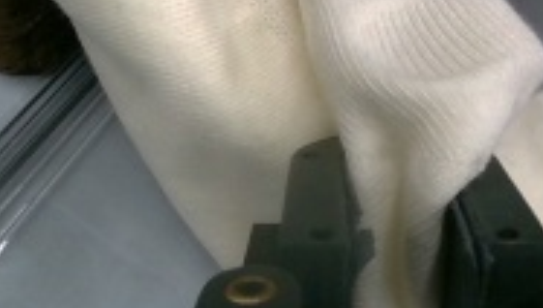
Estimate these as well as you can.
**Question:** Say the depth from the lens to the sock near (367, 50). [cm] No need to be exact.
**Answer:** About 8 centimetres

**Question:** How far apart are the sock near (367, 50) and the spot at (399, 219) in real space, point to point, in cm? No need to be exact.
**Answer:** About 2 centimetres

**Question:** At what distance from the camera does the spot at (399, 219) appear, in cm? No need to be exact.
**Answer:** About 9 centimetres

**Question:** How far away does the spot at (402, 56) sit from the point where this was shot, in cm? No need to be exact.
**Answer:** About 8 centimetres

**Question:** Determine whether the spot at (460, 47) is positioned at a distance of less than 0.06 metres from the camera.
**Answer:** Nope

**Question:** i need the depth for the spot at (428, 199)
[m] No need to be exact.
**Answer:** About 0.08 metres

